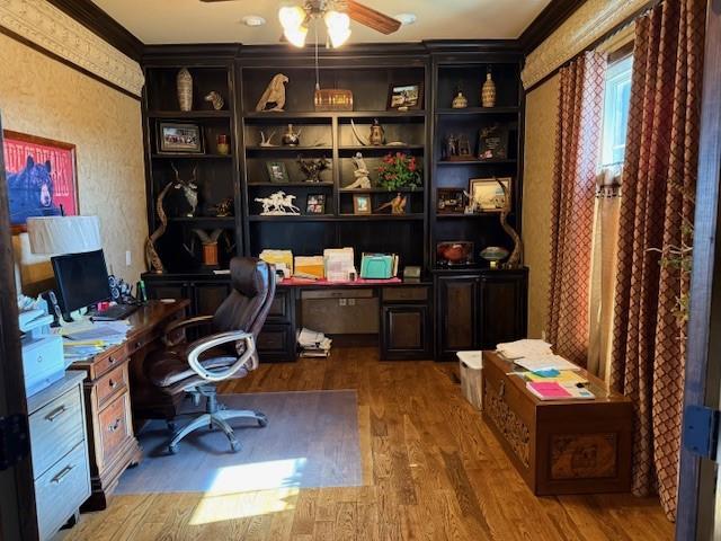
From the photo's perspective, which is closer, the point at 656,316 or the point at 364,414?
the point at 656,316

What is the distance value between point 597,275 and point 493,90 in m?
2.12

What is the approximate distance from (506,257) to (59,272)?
3.45 m

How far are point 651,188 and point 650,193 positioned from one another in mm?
20

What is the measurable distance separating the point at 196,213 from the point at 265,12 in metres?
1.92

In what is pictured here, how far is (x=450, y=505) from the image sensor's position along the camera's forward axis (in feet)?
7.47

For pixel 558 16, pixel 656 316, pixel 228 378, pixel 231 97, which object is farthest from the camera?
pixel 231 97

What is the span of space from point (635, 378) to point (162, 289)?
3.63 m

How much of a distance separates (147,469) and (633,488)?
2.45m

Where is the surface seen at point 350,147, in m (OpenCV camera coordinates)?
(-0.09, -1.10, 4.45)

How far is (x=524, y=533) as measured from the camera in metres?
2.08

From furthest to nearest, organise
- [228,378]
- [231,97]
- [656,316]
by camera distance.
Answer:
[231,97] > [228,378] > [656,316]

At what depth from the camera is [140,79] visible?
4207 mm

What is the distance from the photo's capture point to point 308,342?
4.62 m

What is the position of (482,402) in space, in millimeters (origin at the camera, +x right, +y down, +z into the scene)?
(790, 856, 3215)

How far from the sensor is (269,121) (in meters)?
4.61

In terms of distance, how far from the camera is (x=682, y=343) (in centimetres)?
206

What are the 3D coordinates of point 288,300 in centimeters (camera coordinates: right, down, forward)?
(-63, 26, 436)

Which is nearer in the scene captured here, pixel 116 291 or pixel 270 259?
pixel 116 291

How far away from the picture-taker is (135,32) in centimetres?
386

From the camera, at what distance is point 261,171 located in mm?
4742

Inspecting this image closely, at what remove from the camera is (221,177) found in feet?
15.5
